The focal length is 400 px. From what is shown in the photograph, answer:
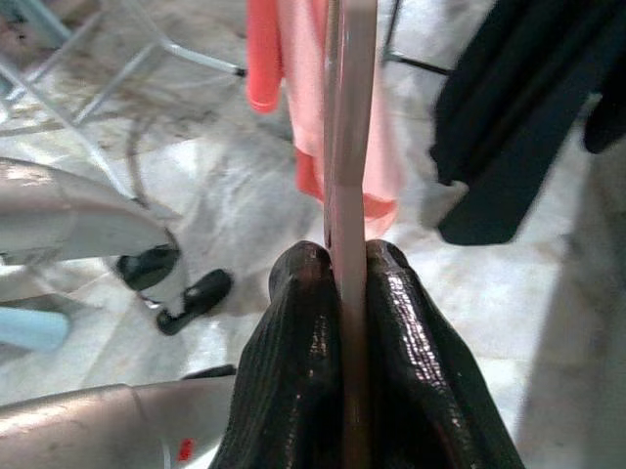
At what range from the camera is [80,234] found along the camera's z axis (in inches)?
15.83

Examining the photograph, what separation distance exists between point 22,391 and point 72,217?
25.90 inches

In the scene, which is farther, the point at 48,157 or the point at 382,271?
the point at 48,157

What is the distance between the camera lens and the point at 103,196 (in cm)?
43.2

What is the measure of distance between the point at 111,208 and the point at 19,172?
0.320ft

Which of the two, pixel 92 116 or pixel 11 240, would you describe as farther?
pixel 92 116

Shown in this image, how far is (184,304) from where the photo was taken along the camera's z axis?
77.8 centimetres

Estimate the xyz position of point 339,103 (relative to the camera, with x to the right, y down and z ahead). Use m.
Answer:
(0.005, -0.024, 0.073)

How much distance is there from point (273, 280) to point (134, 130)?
1.098 m

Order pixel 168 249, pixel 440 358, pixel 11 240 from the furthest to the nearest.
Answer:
1. pixel 168 249
2. pixel 11 240
3. pixel 440 358

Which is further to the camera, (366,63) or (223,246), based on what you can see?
(223,246)

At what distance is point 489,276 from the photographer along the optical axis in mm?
835

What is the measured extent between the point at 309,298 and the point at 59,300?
39.65 inches

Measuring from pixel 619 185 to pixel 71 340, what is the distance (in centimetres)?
125.8

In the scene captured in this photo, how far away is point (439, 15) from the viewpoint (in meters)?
1.110

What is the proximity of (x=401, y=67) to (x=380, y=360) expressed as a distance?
1.107 m

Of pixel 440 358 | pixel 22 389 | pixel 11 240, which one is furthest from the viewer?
pixel 22 389

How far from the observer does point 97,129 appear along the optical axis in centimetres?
105.0

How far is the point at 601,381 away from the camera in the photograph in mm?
760

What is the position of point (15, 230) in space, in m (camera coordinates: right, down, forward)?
(-0.262, -0.001, 0.342)

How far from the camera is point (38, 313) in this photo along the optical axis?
809mm

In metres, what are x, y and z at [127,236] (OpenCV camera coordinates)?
(-0.223, 0.007, 0.469)

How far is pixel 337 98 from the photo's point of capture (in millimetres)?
73
